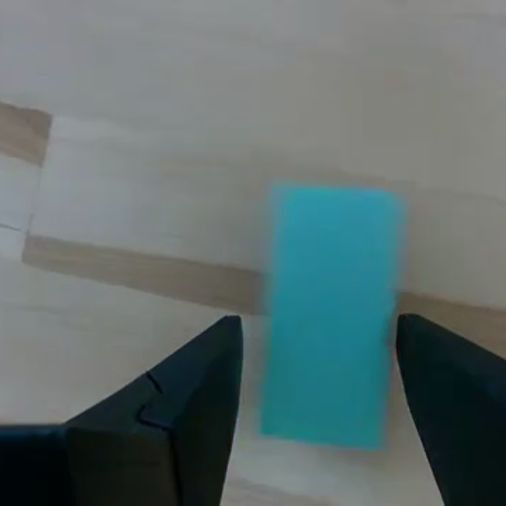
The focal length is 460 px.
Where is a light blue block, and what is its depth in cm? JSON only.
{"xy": [339, 224], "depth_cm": 11.7}
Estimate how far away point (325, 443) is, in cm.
11.7
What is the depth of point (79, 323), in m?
0.130
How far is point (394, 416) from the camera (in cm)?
12.2
